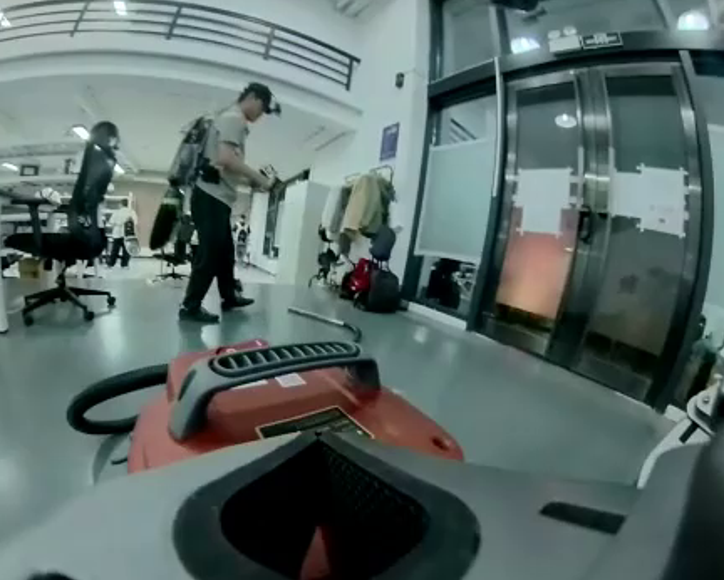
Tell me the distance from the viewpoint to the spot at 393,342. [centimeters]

Estimated at 175 centimeters.

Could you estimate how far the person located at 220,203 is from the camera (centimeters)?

Close to 141 centimeters.

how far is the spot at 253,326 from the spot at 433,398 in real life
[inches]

The distance is about 46 inches.

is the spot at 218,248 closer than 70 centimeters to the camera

no

